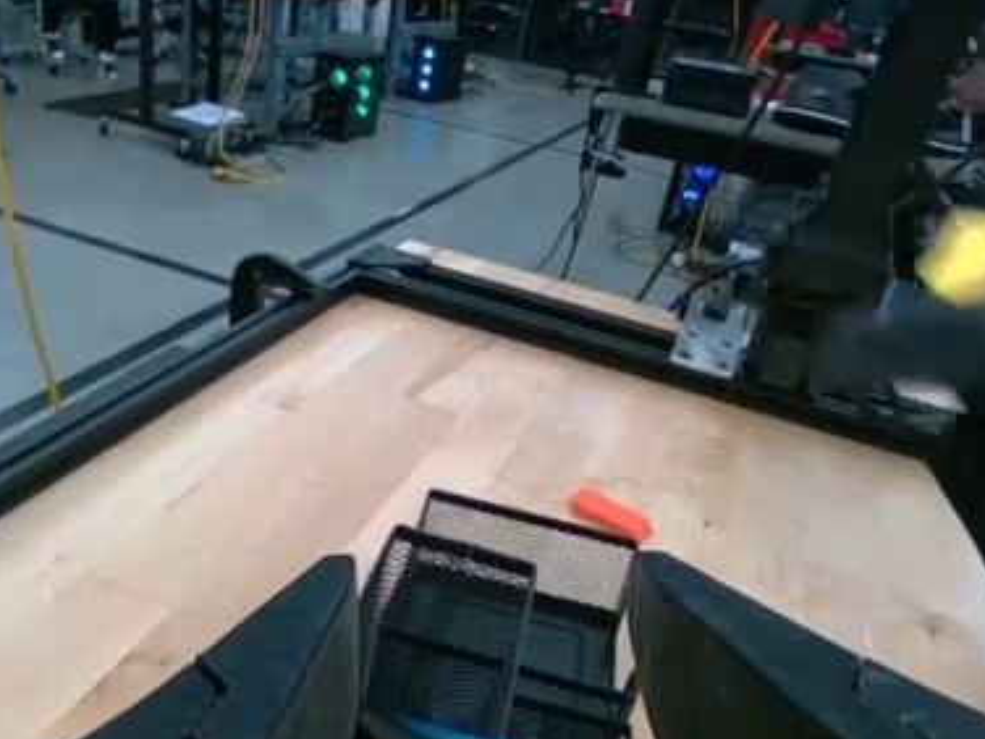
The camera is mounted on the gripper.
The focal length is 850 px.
I need the distance between the fingertips and the organizer near (488, 648). Answer in a sentence.
The organizer near (488, 648) is 21.1 centimeters away.

